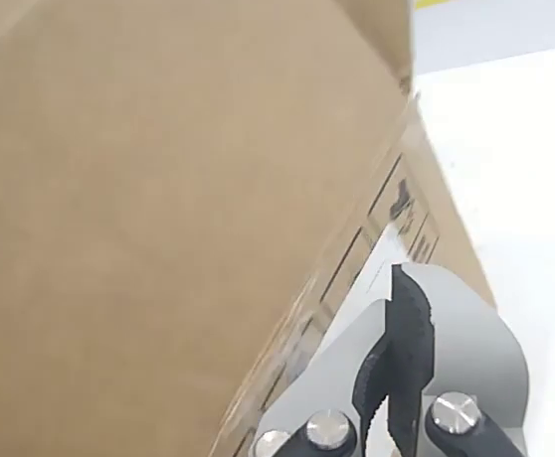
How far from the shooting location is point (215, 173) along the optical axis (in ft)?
0.469

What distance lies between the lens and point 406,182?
0.192 meters

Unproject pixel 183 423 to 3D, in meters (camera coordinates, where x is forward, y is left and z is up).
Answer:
(0.125, 0.025, -0.050)

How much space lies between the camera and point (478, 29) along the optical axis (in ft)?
5.885

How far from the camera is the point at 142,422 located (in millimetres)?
121

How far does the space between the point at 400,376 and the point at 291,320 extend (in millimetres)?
47

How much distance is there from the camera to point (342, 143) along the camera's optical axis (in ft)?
0.560

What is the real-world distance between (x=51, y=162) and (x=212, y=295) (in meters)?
0.047

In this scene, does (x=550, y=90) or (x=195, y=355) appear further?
(x=550, y=90)

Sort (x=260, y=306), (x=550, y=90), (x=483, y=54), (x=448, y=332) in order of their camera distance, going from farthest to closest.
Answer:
(x=483, y=54)
(x=550, y=90)
(x=260, y=306)
(x=448, y=332)

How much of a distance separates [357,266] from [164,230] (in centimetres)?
6.6

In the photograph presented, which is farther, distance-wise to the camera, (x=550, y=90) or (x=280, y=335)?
(x=550, y=90)

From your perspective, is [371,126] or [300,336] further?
[371,126]

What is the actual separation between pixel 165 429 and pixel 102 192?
59mm

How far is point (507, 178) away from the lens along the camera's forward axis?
35.2cm

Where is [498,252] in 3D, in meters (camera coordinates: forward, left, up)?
(0.307, -0.148, -0.015)

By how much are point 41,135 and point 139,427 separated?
0.071 m

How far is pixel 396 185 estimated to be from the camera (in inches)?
7.34

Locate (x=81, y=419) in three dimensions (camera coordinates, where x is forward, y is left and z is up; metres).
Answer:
(0.115, 0.044, -0.043)

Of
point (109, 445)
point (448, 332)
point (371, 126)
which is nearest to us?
point (448, 332)

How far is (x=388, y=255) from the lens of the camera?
7.11 inches

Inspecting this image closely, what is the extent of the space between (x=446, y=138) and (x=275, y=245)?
330mm

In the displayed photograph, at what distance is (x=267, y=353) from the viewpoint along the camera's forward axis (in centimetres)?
14.0
